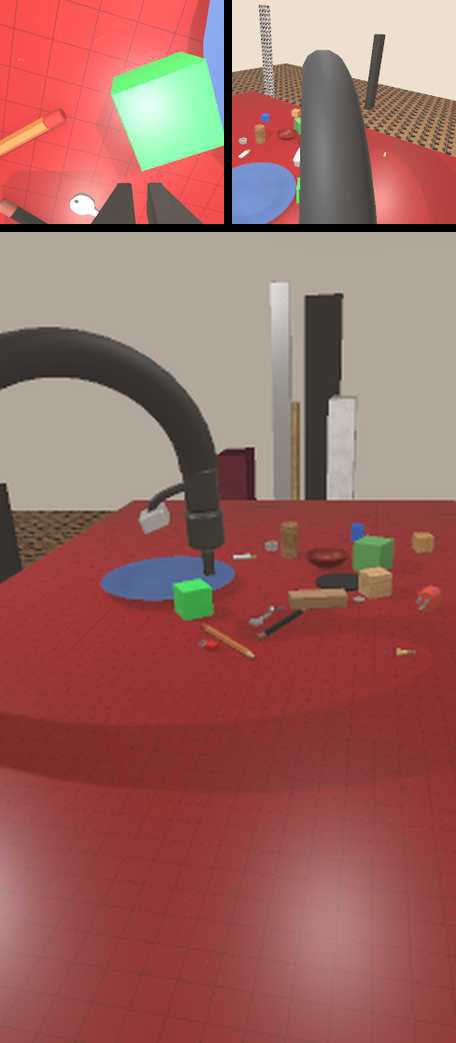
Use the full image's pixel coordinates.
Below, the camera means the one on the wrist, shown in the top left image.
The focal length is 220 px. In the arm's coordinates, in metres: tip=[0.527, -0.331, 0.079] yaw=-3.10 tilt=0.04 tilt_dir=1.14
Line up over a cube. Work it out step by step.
Cube: at (168, 109)
Spot straight below the gripper: (131, 132)
Error right in the image ≈ 0.016 m
Error up in the image ≈ 0.035 m
Image right, in the arm's axes = (cos(yaw), sin(yaw)) = (cos(-3.10), sin(-3.10)) = (-0.999, -0.042)
Image up, in the arm's axes = (-sin(yaw), cos(yaw)) = (0.042, -0.999)
Move = error right × image right + error up × image up = 0.016 × (-0.999, -0.042) + 0.035 × (0.042, -0.999) = (-0.015, -0.036) m
New position = tip + move = (0.527, -0.331) + (-0.015, -0.036) = (0.512, -0.367) m
Distance to move = √((-0.015)² + (-0.036)²) = 0.039 m
Lined up before moving (within 0.02 m)? 0.039 ≥ 0.02, so no
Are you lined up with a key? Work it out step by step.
Key: at (83, 204)
Spot straight below the gripper: (131, 132)
Error right in the image ≈ -0.041 m
Error up in the image ≈ -0.065 m
Image right, in the arm's axes = (cos(yaw), sin(yaw)) = (cos(-3.10), sin(-3.10)) = (-0.999, -0.042)
Image up, in the arm's axes = (-sin(yaw), cos(yaw)) = (0.042, -0.999)
Move = error right × image right + error up × image up = -0.041 × (-0.999, -0.042) + (-0.065) × (0.042, -0.999) = (0.038, 0.067) m
New position = tip + move = (0.527, -0.331) + (0.038, 0.067) = (0.565, -0.264) m
Distance to move = √(0.038² + 0.067²) = 0.077 m
Lined up (within 0.02 m)? 0.077 ≥ 0.02, so no
